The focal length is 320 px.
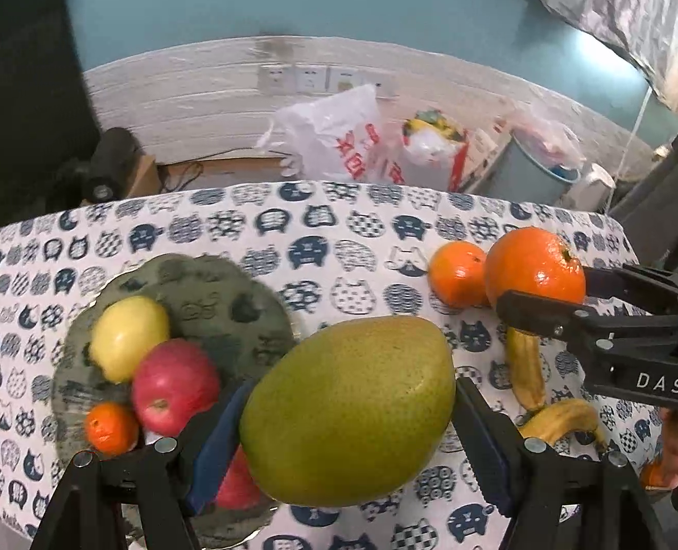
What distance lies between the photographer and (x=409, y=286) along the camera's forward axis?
31.3 centimetres

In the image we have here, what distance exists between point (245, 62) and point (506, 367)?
0.81 m

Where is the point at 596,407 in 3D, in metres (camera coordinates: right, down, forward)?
(0.305, 0.151, 0.256)

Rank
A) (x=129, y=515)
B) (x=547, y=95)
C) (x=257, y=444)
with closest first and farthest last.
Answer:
1. (x=257, y=444)
2. (x=129, y=515)
3. (x=547, y=95)

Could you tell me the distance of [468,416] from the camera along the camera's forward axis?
88 mm

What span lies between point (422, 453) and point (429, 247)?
28.4 cm

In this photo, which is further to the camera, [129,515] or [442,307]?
[442,307]

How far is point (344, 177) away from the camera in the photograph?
0.72 meters

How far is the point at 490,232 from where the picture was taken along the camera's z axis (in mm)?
361

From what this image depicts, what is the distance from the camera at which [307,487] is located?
0.07 meters

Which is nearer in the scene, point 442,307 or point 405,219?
point 442,307

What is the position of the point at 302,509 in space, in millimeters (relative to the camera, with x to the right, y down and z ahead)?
(-29, 175, 188)

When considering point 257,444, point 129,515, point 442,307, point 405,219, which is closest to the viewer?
point 257,444

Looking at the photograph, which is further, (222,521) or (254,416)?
(222,521)

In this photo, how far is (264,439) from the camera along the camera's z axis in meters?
0.08

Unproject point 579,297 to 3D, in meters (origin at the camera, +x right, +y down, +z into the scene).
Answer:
(0.129, 0.010, 0.134)

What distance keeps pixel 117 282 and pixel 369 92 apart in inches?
28.11

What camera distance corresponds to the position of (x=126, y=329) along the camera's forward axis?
0.21m

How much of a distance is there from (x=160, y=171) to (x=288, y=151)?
46.1 cm

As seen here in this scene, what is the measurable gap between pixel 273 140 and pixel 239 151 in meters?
0.23

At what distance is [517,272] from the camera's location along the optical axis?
5.62 inches

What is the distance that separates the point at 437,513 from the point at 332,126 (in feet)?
2.34

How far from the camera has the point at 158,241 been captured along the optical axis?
307 mm
